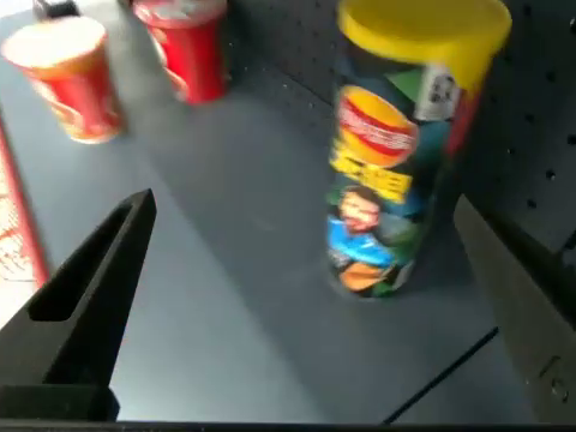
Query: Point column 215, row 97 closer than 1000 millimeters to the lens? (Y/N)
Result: Y.
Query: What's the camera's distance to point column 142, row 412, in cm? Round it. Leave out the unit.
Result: 27
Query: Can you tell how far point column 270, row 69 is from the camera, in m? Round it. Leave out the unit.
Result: 0.45
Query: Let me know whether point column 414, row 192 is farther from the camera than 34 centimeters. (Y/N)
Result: N.
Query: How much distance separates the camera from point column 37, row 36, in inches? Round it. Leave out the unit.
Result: 15
